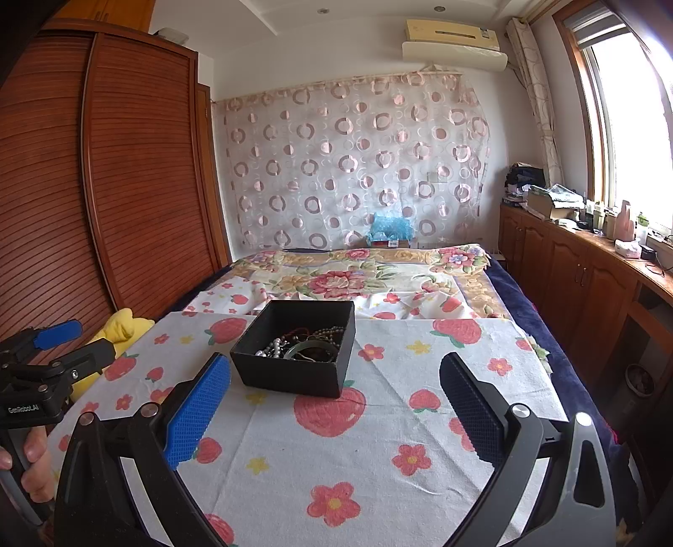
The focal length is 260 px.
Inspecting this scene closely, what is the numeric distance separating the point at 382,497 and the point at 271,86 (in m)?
2.543

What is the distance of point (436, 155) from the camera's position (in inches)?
69.43

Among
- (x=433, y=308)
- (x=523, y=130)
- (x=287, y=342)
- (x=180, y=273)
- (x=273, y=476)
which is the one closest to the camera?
(x=273, y=476)

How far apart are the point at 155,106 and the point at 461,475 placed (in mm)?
1502

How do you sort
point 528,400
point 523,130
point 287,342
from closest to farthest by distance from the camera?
point 528,400 → point 287,342 → point 523,130

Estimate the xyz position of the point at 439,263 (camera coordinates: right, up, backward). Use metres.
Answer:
(0.542, 0.105, -1.278)

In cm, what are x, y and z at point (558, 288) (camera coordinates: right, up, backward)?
(130.8, -2.5, -109.8)

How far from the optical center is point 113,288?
70.7 cm

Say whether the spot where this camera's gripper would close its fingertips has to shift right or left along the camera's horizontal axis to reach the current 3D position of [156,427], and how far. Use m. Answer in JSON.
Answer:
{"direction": "left", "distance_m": 0.055}

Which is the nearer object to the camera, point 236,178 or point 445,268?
point 445,268

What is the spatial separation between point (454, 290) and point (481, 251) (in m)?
0.412

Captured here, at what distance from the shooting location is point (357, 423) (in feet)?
0.783

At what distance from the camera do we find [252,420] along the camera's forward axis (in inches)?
9.78

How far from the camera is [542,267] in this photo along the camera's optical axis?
1.271 m

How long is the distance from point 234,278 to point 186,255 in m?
0.286

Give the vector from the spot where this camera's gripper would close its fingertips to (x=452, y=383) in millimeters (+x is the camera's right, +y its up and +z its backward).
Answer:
(46, -3, 39)

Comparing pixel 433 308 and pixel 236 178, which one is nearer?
pixel 433 308

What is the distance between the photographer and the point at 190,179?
1135 millimetres

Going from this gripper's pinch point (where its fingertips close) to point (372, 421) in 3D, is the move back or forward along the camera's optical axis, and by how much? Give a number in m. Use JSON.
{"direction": "forward", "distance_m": 0.110}

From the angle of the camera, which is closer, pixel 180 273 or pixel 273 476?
pixel 273 476

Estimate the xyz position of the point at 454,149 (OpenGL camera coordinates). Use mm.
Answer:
(941, 1065, -1696)

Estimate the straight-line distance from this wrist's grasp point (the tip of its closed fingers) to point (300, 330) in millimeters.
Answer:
262

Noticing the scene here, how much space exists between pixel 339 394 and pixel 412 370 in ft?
0.318

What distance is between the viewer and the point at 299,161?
197.4 cm

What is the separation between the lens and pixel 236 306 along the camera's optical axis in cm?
100.8

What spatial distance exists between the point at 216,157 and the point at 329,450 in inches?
99.24

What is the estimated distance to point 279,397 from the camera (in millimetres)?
280
